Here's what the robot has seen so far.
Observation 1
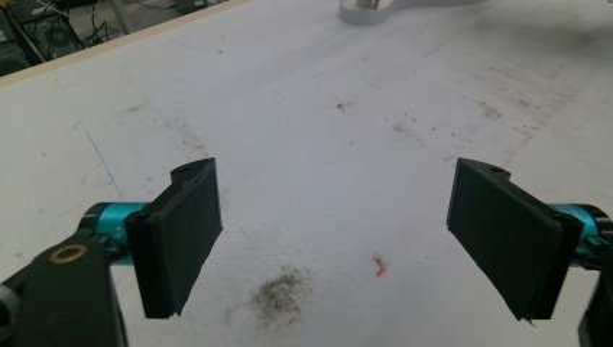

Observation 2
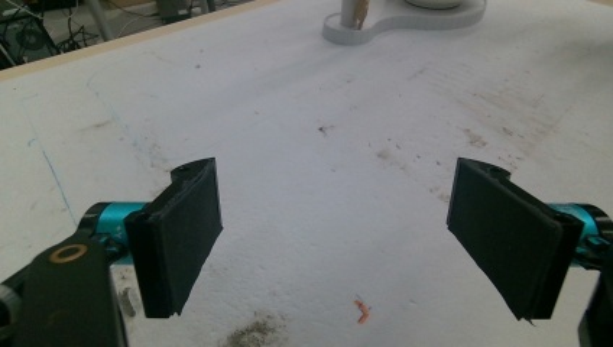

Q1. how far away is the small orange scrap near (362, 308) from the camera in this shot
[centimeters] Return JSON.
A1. {"estimate_cm": 15.2}

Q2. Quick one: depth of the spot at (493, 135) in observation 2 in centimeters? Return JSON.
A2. {"estimate_cm": 24.2}

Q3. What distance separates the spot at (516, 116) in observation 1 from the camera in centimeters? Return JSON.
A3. {"estimate_cm": 23.8}

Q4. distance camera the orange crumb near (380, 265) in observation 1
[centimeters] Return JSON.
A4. {"estimate_cm": 16.6}

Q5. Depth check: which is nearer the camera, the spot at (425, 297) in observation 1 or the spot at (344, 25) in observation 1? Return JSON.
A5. {"estimate": "spot at (425, 297) in observation 1"}

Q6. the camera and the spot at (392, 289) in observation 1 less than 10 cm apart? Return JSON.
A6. {"estimate": false}

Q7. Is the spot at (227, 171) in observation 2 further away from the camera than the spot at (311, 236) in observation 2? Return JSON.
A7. {"estimate": true}

